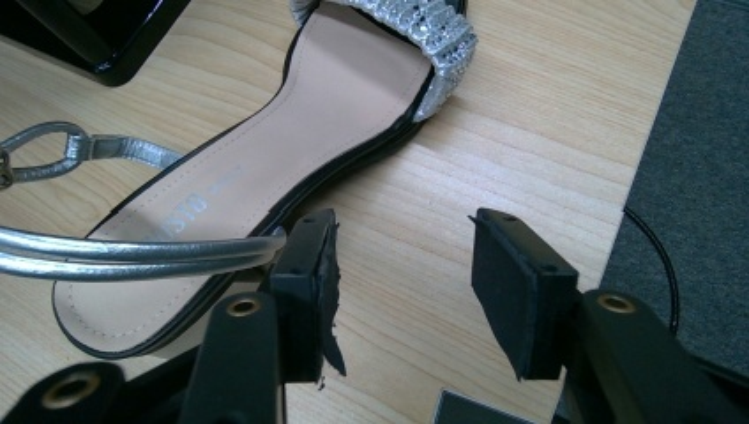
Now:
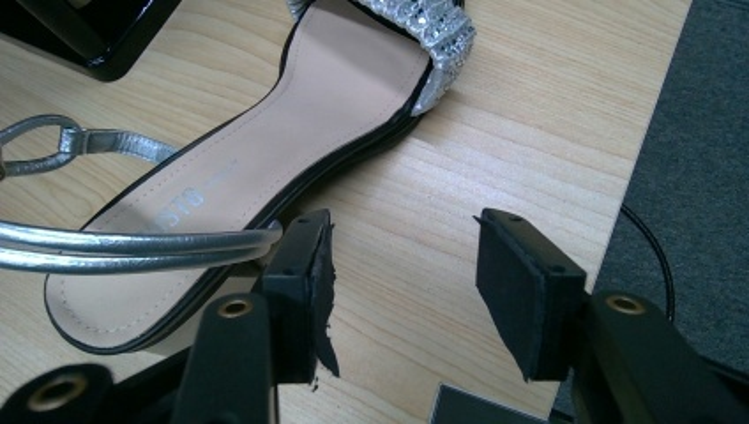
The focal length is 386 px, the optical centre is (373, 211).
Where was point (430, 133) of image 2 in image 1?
[431, 139]
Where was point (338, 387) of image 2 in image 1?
[340, 392]
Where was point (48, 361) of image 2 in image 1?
[55, 363]
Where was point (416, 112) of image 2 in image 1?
[417, 118]
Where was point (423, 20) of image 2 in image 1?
[424, 28]
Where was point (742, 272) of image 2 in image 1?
[747, 276]
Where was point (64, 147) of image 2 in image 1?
[70, 153]
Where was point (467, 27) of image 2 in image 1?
[468, 34]
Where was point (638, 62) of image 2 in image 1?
[640, 69]
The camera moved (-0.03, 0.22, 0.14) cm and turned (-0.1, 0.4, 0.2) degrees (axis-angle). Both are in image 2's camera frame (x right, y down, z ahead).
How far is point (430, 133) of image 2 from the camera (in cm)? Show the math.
Match in image 1: (431, 139)
Lens distortion: small
With the camera's turn undone = (431, 139) rotated by (0.1, -0.4, -0.2) degrees = (428, 138)
Shift in y = 138 - 133 = 5 px, too small to triangulate
Depth by eye ≈ 18.9 cm
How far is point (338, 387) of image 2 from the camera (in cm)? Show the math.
Match in image 1: (340, 392)
Lens distortion: small
With the camera's turn undone = (340, 392) rotated by (0.1, -0.4, -0.2) degrees = (338, 391)
Shift in y = 391 - 387 = 4 px, too small to triangulate
Depth by eye ≈ 15.8 cm
